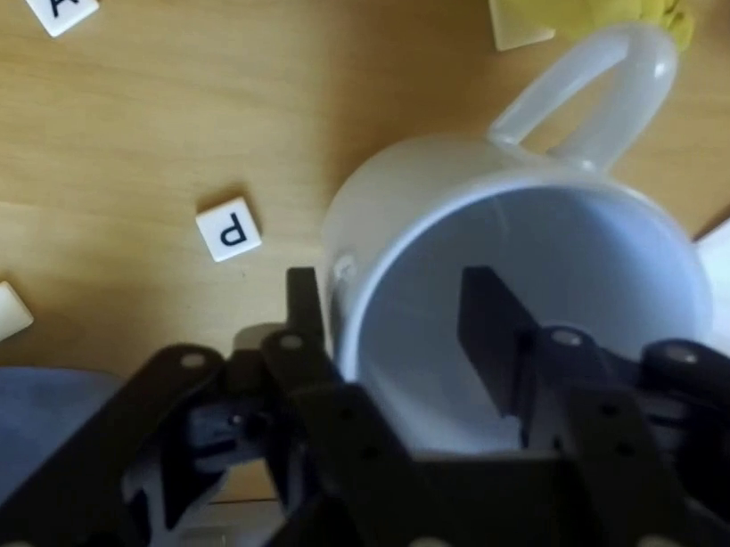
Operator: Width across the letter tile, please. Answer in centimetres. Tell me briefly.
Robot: Approximately 2.0 cm.
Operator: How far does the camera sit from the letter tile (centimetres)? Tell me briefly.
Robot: Roughly 23.2 cm.
